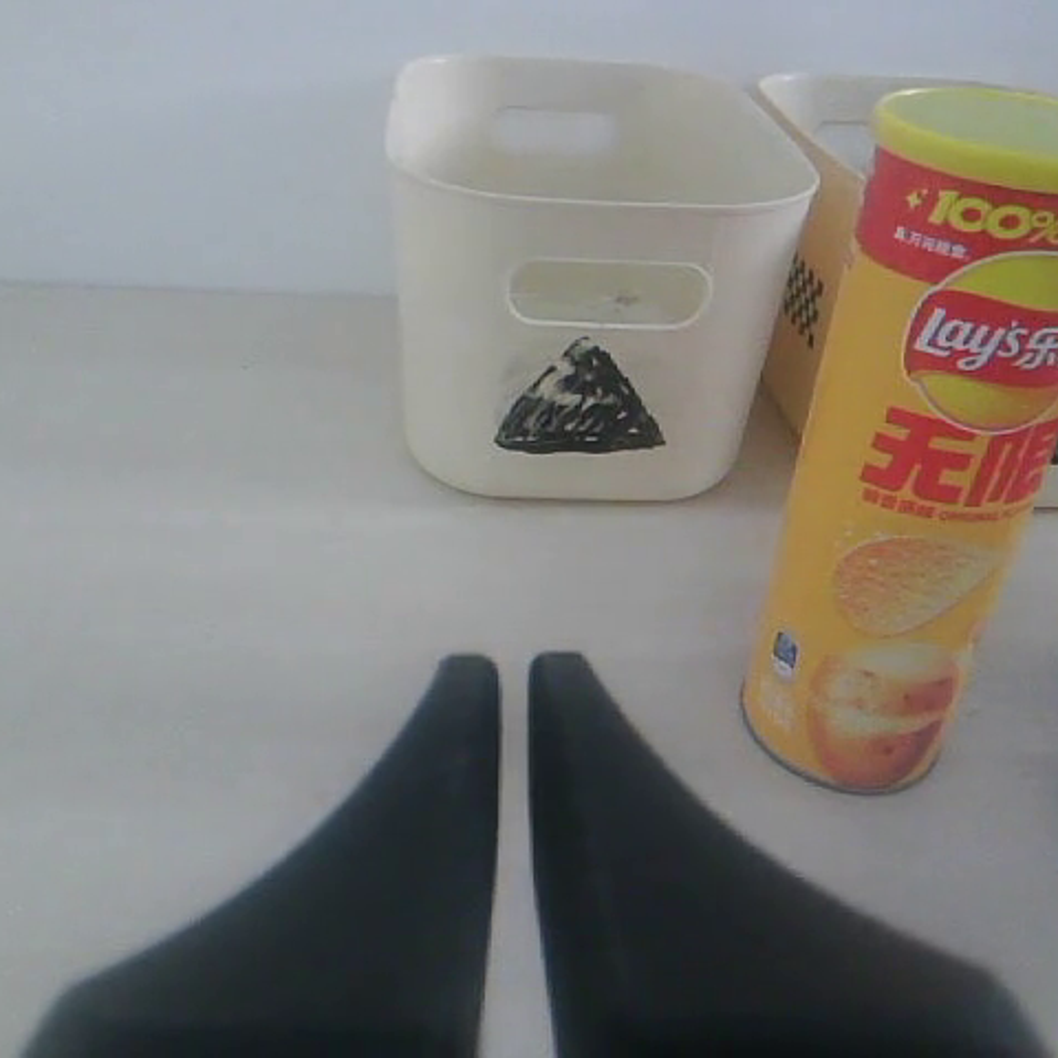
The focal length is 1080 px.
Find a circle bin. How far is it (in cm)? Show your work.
Pixel: (598, 214)
Edges: (397, 272), (780, 287)
Size in the image = √((780 - 397)² + (287 - 272)²) = 383 px
True size ≈ 15.0 cm
Depth = focal length · true size / size in the image = 1080 · 15.0 / 383 = 42.3 cm
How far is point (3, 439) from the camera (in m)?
0.49
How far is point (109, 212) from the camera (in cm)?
62.1
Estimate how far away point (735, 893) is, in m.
0.07
